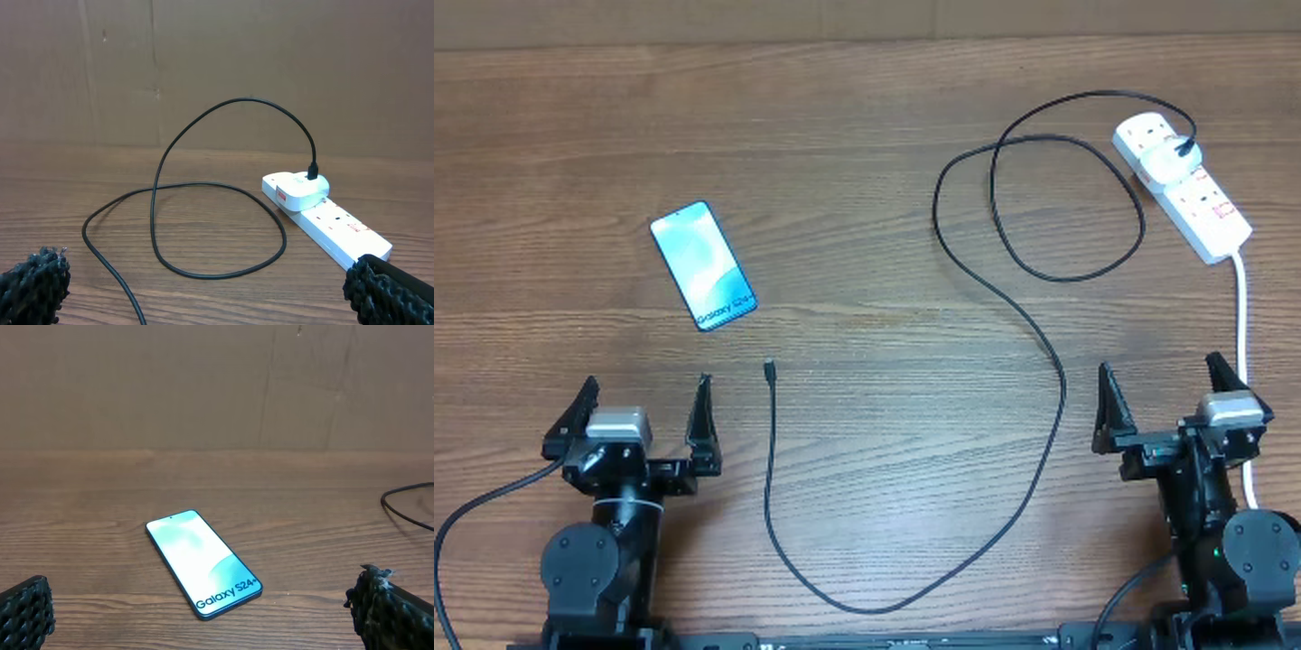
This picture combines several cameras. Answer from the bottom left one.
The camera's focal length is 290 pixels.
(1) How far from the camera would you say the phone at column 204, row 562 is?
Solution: It's about 0.326 m away.
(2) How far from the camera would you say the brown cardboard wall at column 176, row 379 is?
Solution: It's about 0.546 m away.
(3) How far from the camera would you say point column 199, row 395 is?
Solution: It's about 0.564 m away.
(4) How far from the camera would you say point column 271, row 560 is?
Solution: It's about 0.347 m away.
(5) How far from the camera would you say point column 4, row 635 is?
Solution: It's about 0.067 m away.
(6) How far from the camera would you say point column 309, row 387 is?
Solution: It's about 0.579 m away.
